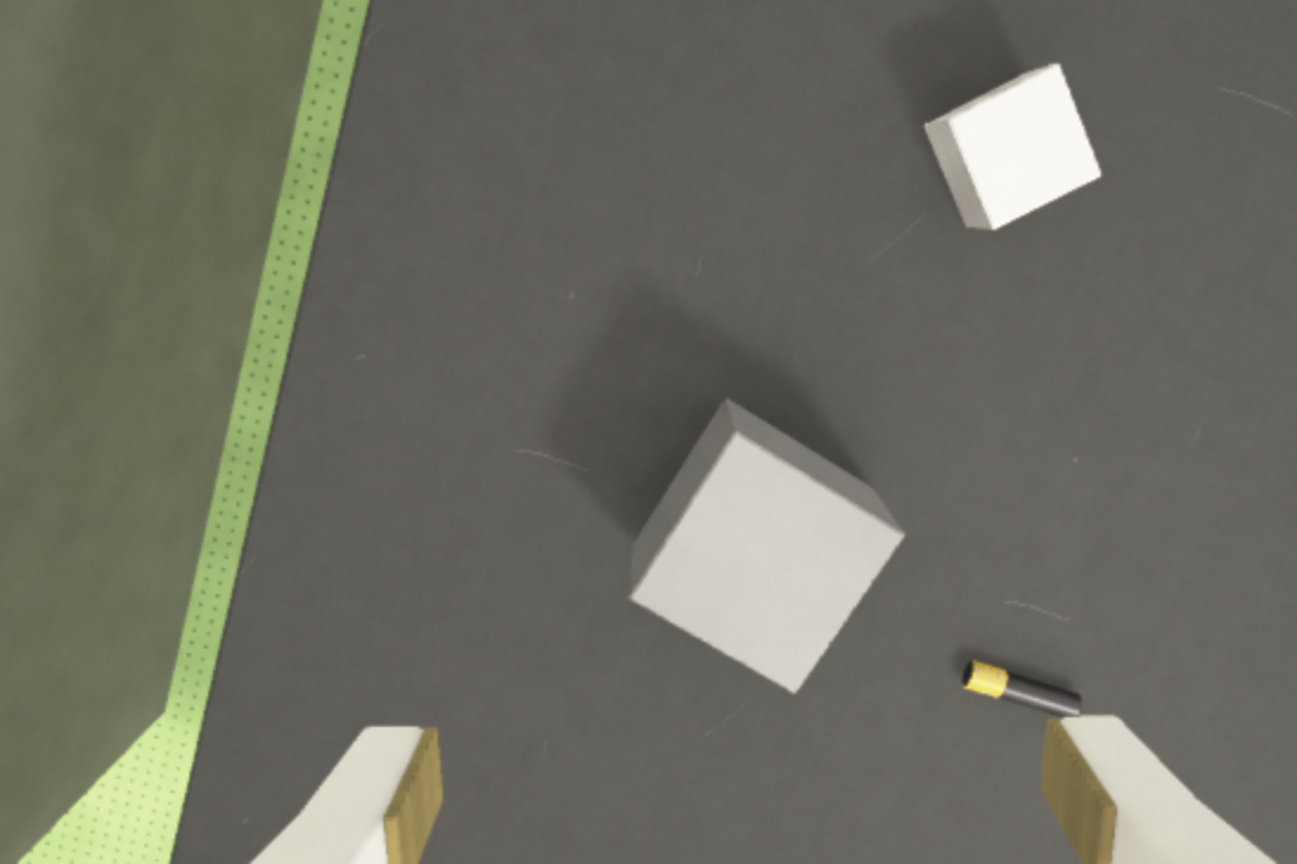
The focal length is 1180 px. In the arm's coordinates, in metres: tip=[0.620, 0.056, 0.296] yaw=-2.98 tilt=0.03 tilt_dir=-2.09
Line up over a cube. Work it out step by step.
Cube: at (760, 547)
Spot straight below the gripper: (696, 416)
Offset right in the image ≈ 0.017 m
Offset up in the image ≈ -0.030 m
Image right, in the arm's axes = (cos(yaw), sin(yaw)) = (cos(-2.98), sin(-2.98)) = (-0.987, -0.161)
Image up, in the arm's axes = (-sin(yaw), cos(yaw)) = (0.161, -0.987)
Move = offset right · image right + offset up · image up = 0.017 · (-0.987, -0.161) + (-0.030) · (0.161, -0.987) = (-0.022, 0.027) m
New position = tip + move = (0.620, 0.056) + (-0.022, 0.027) = (0.598, 0.083) m
Length of the move = √((-0.022)² + 0.027²) = 0.035 m
Lined up before the move (within 0.02 m)? 0.035 ≥ 0.02, so no
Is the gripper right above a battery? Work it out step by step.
Battery: at (1021, 690)
Spot straight below the gripper: (696, 416)
Offset right in the image ≈ 0.118 m
Offset up in the image ≈ -0.103 m
Image right, in the arm's axes = (cos(yaw), sin(yaw)) = (cos(-2.98), sin(-2.98)) = (-0.987, -0.161)
Image up, in the arm's axes = (-sin(yaw), cos(yaw)) = (0.161, -0.987)
Move = offset right · image right + offset up · image up = 0.118 · (-0.987, -0.161) + (-0.103) · (0.161, -0.987) = (-0.133, 0.083) m
New position = tip + move = (0.620, 0.056) + (-0.133, 0.083) = (0.487, 0.139) m
Length of the move = √((-0.133)² + 0.083²) = 0.157 m
Lined up (within 0.02 m)? 0.157 ≥ 0.02, so no
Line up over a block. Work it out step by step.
Block: at (1014, 147)
Spot straight below the gripper: (696, 416)
Offset right in the image ≈ 0.097 m
Offset up in the image ≈ 0.087 m
Image right, in the arm's axes = (cos(yaw), sin(yaw)) = (cos(-2.98), sin(-2.98)) = (-0.987, -0.161)
Image up, in the arm's axes = (-sin(yaw), cos(yaw)) = (0.161, -0.987)
Move = offset right · image right + offset up · image up = 0.097 · (-0.987, -0.161) + 0.087 · (0.161, -0.987) = (-0.082, -0.101) m
New position = tip + move = (0.620, 0.056) + (-0.082, -0.101) = (0.538, -0.045) m
Length of the move = √((-0.082)² + (-0.101)²) = 0.130 m
Lined up before the move (within 0.02 m)? 0.130 ≥ 0.02, so no
